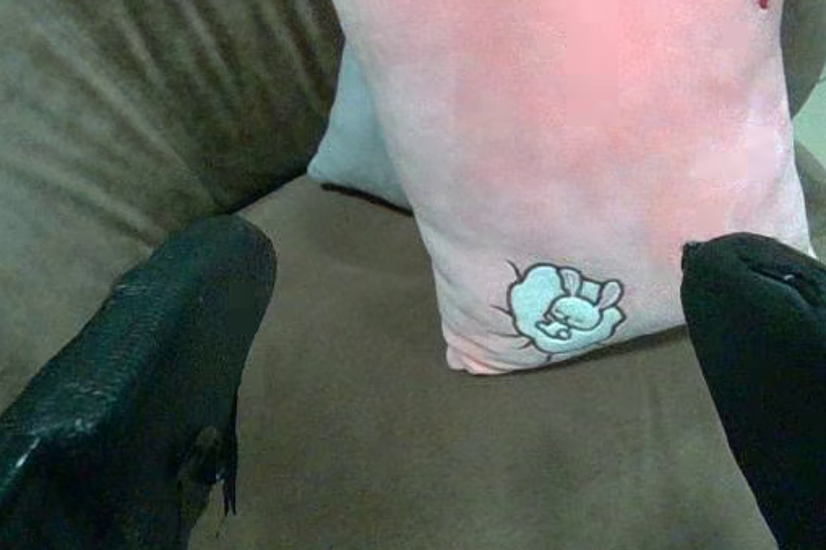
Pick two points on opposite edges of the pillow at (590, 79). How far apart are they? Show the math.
Physical size ~ 23.8 cm
Edge pixels: (370, 96), (781, 66)
Apparent size = sqrt((781 - 370)**2 + (96 - 66)**2) = 412 px
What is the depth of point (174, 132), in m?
0.611
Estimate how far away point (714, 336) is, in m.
0.093
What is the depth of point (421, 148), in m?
0.407
